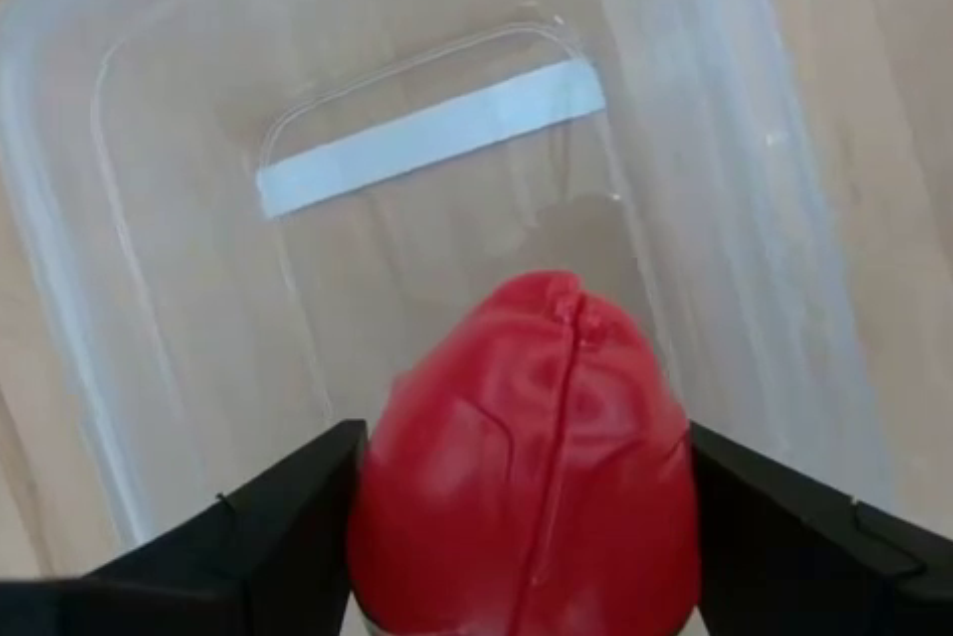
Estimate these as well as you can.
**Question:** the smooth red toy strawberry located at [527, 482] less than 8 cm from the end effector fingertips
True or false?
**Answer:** True

